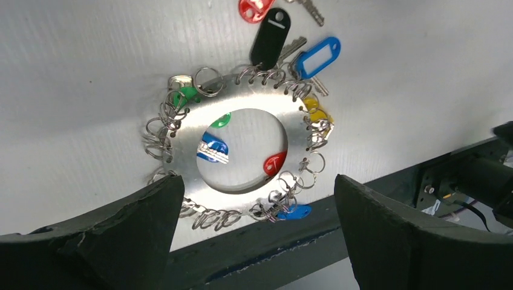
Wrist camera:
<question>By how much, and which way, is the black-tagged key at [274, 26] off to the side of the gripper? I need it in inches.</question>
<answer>Maybe 0.5 inches to the right.</answer>
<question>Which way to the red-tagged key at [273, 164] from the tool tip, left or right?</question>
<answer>Right!</answer>
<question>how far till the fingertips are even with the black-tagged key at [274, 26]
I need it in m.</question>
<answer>Around 0.124 meters forward.</answer>
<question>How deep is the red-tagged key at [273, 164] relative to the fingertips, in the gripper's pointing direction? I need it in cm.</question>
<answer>The red-tagged key at [273, 164] is 7.5 centimeters ahead.</answer>
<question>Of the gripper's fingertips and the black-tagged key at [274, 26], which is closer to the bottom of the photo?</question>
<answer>The gripper's fingertips are nearer the bottom of the photo than the black-tagged key at [274, 26].</answer>
